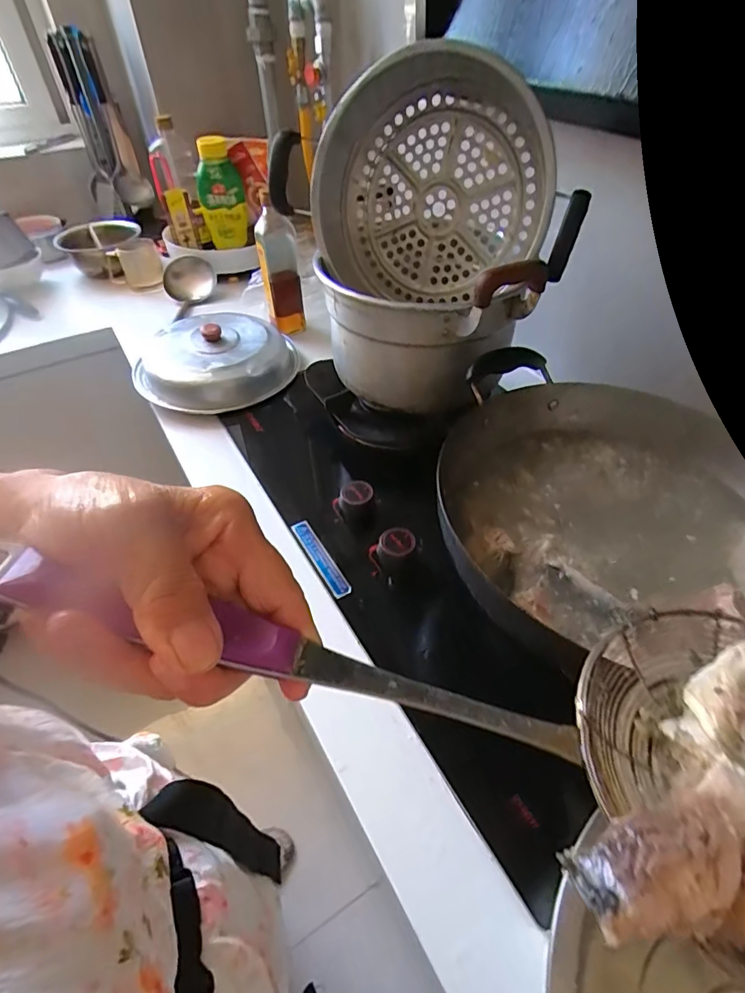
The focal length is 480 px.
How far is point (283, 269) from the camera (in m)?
0.879
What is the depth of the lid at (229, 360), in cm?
81.6
